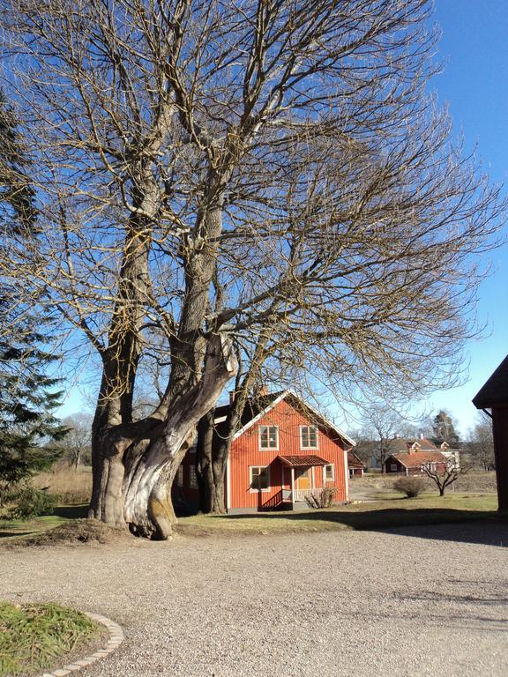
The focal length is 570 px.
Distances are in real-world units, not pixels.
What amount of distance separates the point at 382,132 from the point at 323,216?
3.01m

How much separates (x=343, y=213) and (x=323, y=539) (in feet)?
21.9

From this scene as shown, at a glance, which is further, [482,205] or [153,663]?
[482,205]

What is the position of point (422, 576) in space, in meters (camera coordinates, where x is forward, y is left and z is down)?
(7.94, -2.35, 3.31)

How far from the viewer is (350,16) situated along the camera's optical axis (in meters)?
10.9

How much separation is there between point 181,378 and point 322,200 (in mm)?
4913

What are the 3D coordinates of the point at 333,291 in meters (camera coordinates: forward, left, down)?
(10.82, -1.51, -0.89)

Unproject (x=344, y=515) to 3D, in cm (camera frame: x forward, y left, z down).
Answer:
(1623, -257, 502)

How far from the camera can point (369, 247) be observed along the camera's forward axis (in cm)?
1009

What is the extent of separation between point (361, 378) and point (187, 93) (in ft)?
21.8

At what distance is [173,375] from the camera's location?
12594 mm

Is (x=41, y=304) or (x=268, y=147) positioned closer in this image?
(x=41, y=304)

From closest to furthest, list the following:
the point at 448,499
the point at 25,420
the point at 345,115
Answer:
the point at 345,115, the point at 25,420, the point at 448,499

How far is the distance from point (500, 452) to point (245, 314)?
397 inches

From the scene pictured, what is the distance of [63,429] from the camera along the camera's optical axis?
55.7 feet

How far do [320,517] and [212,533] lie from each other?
4023mm

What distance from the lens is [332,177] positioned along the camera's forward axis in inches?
404

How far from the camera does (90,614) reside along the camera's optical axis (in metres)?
5.68

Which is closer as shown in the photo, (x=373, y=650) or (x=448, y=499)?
(x=373, y=650)

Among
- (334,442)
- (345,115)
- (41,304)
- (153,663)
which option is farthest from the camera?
(334,442)

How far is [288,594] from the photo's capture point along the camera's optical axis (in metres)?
6.80

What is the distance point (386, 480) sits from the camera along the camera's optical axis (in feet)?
184

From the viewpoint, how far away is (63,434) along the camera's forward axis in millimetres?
16812
